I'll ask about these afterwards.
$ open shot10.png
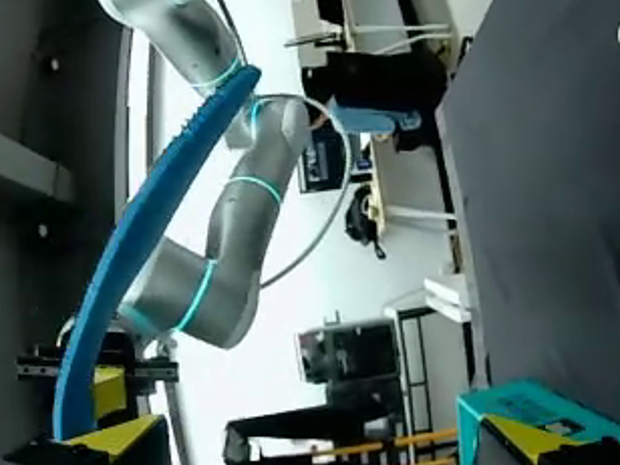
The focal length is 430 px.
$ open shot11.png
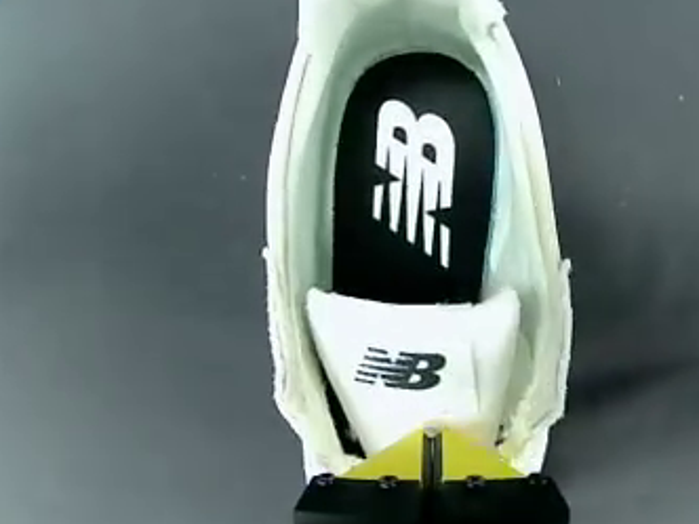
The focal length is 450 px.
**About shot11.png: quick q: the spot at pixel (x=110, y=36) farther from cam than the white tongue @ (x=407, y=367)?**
Yes

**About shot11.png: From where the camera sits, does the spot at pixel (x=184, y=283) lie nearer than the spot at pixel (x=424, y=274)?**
No

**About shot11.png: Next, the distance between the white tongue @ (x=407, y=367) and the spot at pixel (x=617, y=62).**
0.6 ft

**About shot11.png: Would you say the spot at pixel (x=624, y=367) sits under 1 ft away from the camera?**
Yes

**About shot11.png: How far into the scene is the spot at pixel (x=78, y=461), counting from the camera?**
0.9 ft

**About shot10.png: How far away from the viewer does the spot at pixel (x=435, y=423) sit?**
9.8 ft

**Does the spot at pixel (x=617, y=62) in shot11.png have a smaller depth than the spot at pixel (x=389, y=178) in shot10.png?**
Yes

